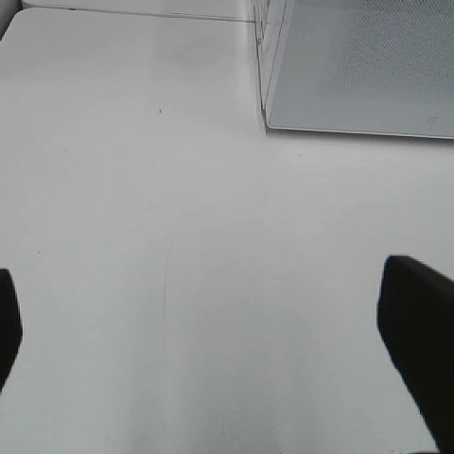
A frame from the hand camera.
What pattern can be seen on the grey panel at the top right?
It has a pattern of many tiny dots, like a fine mesh.
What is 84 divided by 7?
84 divided by 7 is 12.
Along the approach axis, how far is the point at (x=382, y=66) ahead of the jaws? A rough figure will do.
0.38 m
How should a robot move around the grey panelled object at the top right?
Slowly, without bumping its edges.
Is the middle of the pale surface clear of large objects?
Yes, the middle of the surface is clear.
